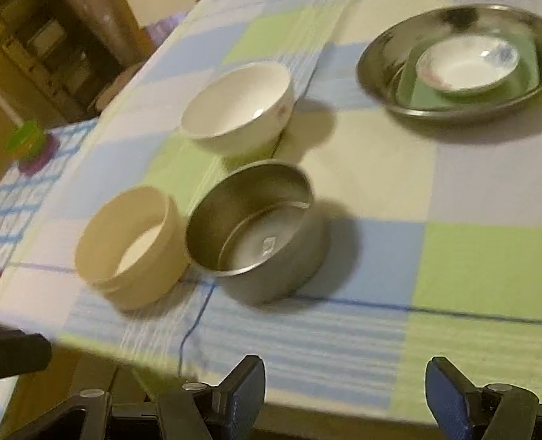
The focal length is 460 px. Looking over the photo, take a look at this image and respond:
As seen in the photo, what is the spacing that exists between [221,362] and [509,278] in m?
0.217

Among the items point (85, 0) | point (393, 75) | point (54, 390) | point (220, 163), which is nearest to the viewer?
point (393, 75)

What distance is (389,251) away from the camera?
1.100 ft

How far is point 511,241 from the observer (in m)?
0.293

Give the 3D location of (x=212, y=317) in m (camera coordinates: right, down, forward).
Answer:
(-0.048, 0.078, 0.369)

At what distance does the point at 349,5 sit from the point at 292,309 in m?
0.513

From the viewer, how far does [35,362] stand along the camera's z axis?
205 millimetres

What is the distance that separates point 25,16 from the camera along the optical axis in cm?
205.2

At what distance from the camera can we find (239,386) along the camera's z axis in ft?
0.350

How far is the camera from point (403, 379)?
267 mm

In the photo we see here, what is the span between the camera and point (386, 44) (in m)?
0.473

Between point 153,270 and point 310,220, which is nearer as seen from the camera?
point 310,220

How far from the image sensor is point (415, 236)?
0.333 m

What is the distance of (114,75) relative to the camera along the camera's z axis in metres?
2.480

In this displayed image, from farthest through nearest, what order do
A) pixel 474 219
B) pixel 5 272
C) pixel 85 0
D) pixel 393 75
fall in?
1. pixel 85 0
2. pixel 5 272
3. pixel 393 75
4. pixel 474 219

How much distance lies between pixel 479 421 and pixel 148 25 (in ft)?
6.412

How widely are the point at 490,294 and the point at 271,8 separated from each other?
0.661 meters

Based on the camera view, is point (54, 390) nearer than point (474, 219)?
No

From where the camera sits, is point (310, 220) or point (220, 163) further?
point (220, 163)

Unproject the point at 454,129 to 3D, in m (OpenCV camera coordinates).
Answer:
(0.162, -0.084, 0.388)

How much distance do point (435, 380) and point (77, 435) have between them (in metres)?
0.093

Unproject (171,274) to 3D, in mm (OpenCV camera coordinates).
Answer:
(-90, 47, 406)

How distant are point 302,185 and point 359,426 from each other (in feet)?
0.637
